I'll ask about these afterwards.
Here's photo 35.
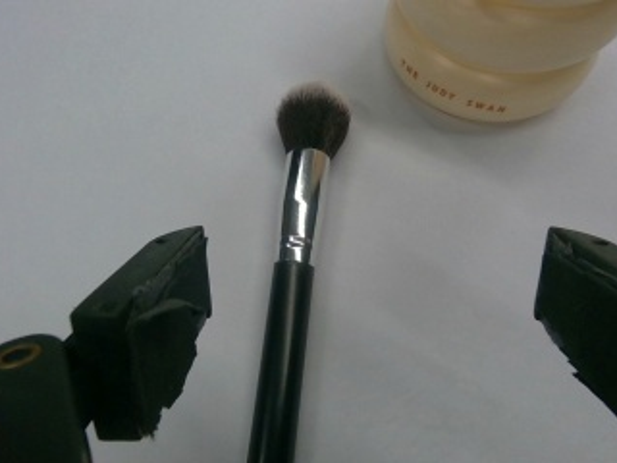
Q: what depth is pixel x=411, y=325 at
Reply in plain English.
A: The camera is 171 mm from pixel x=411, y=325.
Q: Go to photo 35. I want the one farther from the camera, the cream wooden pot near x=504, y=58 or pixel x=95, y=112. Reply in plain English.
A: My answer is pixel x=95, y=112.
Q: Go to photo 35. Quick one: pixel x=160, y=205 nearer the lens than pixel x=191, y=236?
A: no
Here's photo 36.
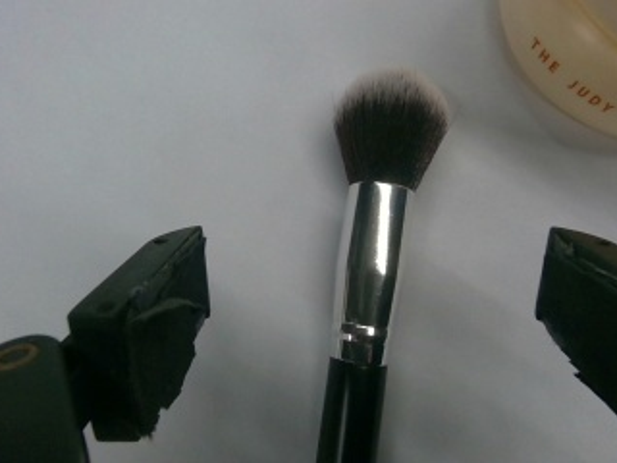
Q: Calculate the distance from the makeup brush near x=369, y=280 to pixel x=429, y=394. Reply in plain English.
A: Roughly 43 mm in a straight line.
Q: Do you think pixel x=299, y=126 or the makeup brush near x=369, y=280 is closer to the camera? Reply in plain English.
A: It looks like the makeup brush near x=369, y=280 is nearer.
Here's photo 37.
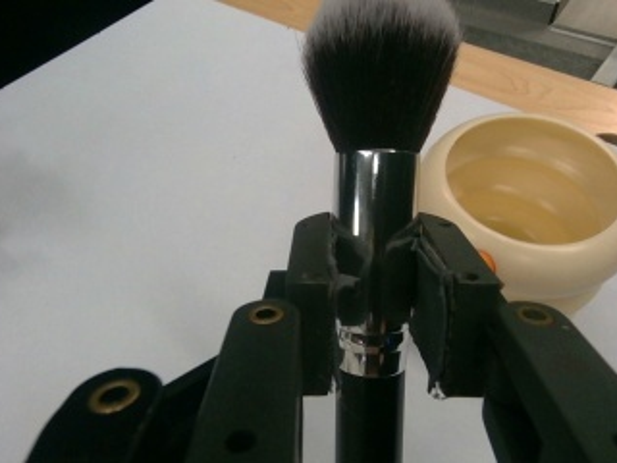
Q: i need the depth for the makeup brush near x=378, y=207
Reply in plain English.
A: 82 mm or so.
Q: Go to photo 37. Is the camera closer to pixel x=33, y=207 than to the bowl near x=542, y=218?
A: no
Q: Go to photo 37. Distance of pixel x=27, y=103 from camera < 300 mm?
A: no
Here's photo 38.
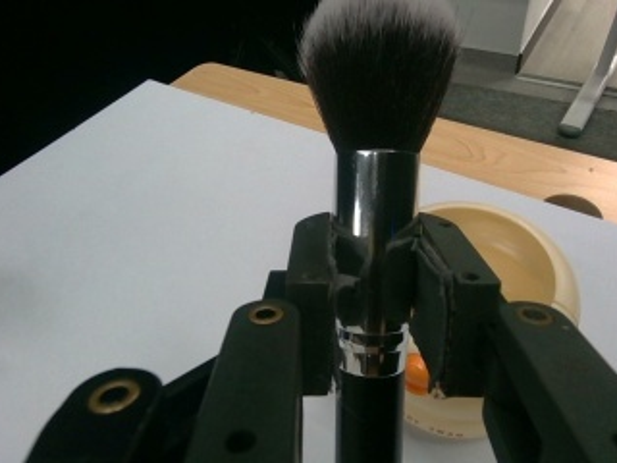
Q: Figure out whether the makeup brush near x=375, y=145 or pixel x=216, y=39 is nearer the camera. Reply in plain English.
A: Looks like the makeup brush near x=375, y=145.
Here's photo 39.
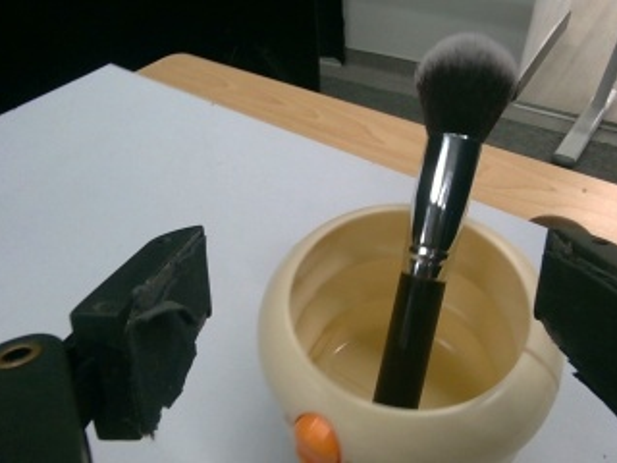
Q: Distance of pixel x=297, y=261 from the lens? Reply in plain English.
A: 152 mm, roughly.
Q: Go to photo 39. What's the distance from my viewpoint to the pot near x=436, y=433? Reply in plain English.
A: It's about 110 mm away.
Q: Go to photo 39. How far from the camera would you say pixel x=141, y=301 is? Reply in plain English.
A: That's 71 mm.
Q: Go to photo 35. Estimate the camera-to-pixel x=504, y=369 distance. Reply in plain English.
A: Around 161 mm.
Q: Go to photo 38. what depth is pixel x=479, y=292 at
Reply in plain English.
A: 69 mm or so.
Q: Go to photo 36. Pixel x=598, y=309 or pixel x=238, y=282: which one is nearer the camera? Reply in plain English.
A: The closer one is pixel x=598, y=309.
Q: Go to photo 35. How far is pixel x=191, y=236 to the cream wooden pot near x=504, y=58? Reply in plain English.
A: Looks like 139 mm.
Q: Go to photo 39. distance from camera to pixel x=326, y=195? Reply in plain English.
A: 326 mm or so.
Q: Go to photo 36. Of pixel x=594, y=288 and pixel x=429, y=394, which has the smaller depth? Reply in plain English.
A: pixel x=594, y=288
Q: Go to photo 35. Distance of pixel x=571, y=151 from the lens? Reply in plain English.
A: 194 mm or so.
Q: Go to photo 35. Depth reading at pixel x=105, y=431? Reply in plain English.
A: About 71 mm.
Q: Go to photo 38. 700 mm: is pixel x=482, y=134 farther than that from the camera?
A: no
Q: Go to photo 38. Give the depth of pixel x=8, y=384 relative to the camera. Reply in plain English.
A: 313 mm from the camera.
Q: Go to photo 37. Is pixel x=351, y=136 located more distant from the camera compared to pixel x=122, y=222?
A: no
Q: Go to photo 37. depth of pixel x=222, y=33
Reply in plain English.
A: Pixel x=222, y=33 sits about 471 mm away.
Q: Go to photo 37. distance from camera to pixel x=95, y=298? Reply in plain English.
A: 300 mm, roughly.
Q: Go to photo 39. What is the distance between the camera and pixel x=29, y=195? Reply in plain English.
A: It's 367 mm away.
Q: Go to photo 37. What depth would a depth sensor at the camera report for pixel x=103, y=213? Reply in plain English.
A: Around 344 mm.
